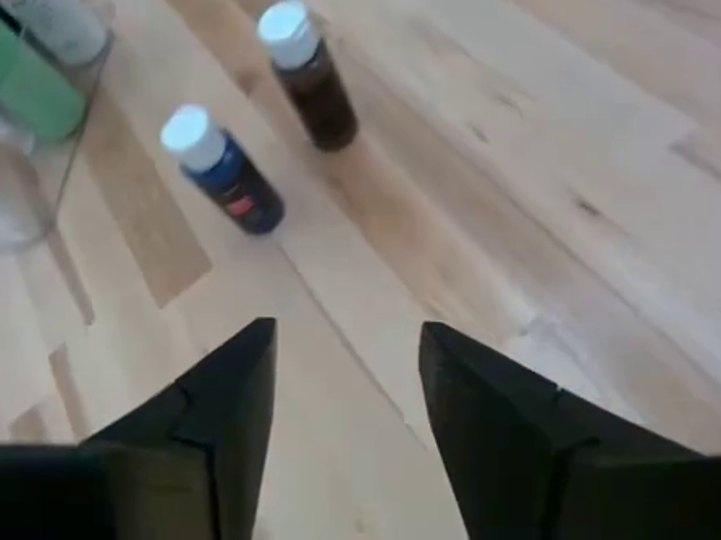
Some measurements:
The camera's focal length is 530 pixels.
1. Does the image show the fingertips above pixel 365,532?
yes
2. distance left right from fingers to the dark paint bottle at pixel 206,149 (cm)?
6.0 left
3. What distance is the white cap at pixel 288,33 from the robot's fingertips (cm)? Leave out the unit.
20.6
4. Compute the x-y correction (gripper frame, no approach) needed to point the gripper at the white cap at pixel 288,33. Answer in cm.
1.9 left / 6.6 up
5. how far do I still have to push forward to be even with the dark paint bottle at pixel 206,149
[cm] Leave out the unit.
17.0
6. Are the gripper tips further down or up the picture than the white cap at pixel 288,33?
down
